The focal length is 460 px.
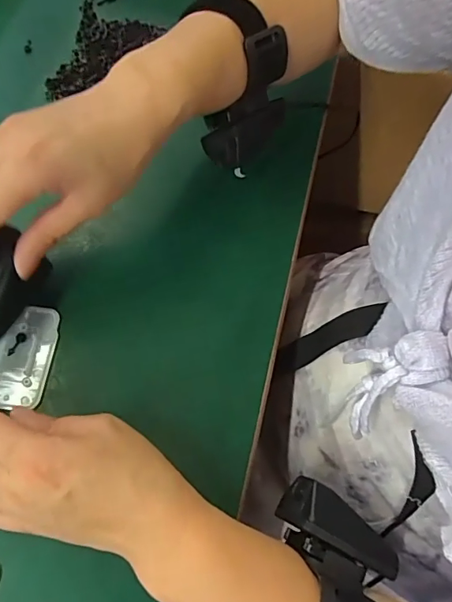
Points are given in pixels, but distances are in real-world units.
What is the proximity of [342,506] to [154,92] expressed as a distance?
25.3 cm

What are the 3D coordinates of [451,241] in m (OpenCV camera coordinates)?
(0.104, -0.027, 0.237)

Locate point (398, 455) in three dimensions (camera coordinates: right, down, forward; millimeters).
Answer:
(106, 101, 310)

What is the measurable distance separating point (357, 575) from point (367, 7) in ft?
1.094

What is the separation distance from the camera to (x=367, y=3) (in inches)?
12.03

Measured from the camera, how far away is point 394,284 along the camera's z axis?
0.981ft

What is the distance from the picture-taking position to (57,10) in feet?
1.487

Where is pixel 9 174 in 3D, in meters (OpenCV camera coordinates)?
(-0.109, -0.061, 0.218)

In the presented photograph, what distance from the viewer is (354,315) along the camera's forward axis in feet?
1.152

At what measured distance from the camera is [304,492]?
0.872ft

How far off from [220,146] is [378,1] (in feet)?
0.408

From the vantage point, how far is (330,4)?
31.9 centimetres

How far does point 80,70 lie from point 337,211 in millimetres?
454

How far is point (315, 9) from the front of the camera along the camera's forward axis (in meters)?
0.320

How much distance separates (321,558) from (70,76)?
0.389m

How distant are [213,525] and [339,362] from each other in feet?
0.540

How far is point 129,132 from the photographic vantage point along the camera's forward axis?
9.51 inches

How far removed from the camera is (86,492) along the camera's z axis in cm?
20.8
